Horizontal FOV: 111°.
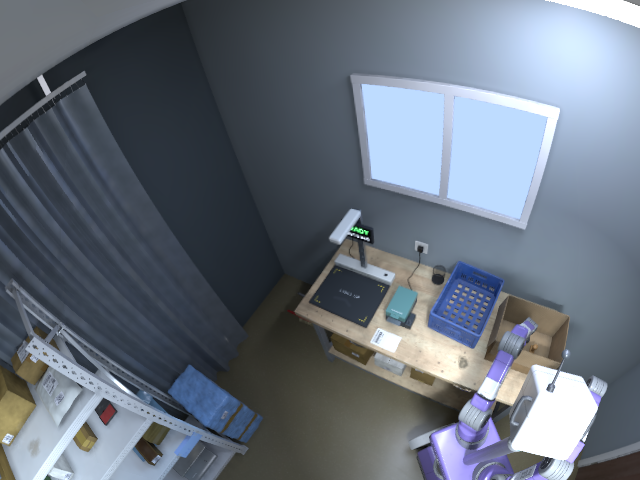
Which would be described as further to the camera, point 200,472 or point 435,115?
point 200,472

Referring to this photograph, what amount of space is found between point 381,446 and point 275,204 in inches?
78.80

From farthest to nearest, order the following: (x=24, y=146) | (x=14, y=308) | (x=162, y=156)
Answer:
(x=162, y=156), (x=14, y=308), (x=24, y=146)

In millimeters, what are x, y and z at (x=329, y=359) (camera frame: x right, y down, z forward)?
(78, 979, 2582)

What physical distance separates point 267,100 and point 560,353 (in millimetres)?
2062

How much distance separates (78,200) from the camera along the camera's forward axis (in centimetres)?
126.8

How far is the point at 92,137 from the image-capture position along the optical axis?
1.272 m

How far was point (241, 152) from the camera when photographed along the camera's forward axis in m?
2.241

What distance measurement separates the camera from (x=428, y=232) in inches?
71.16

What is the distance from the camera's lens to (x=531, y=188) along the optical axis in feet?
3.953

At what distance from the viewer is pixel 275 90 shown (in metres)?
1.653

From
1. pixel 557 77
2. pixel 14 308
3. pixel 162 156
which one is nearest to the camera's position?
pixel 557 77

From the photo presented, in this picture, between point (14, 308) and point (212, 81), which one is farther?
point (212, 81)

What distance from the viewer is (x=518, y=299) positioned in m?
1.475

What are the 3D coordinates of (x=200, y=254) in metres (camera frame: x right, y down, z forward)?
(-0.870, 0.106, 2.293)

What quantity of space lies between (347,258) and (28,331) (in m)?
1.788

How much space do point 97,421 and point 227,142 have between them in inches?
76.60

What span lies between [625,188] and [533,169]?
43.3cm

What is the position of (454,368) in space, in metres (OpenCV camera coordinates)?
(0.705, 0.674, 1.541)

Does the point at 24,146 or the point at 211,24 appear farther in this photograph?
the point at 211,24

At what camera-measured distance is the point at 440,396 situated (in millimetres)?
2024

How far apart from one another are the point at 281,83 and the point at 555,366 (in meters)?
1.988

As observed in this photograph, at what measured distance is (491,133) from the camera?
1169mm
